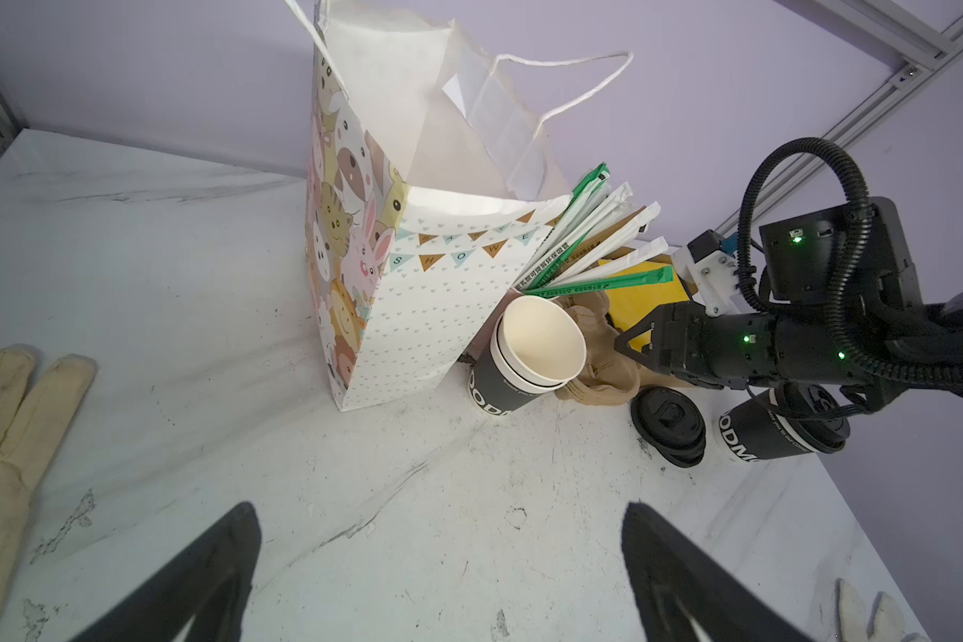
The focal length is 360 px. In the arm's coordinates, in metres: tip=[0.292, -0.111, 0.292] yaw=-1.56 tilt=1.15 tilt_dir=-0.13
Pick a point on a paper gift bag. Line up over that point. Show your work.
Paper gift bag: pixel (439, 196)
Spot straight below the gripper: (340, 591)
Offset right in the image ≈ -0.001 m
Offset up in the image ≈ 0.137 m
Image right, in the arm's axes = (cos(yaw), sin(yaw)) = (cos(-1.56), sin(-1.56)) = (0.011, -1.000)
Image up, in the arm's axes = (-sin(yaw), cos(yaw)) = (1.000, 0.011)
Move = offset right × image right + offset up × image up = -0.001 × (0.011, -1.000) + 0.137 × (1.000, 0.011) = (0.137, 0.003) m
Goal = tip + move = (0.292, -0.111) + (0.137, 0.003) = (0.429, -0.108) m
Distance to move = √(0.137² + 0.003²) = 0.137 m
Lined up before moving (within 0.02 m)? 0.137 ≥ 0.02, so no
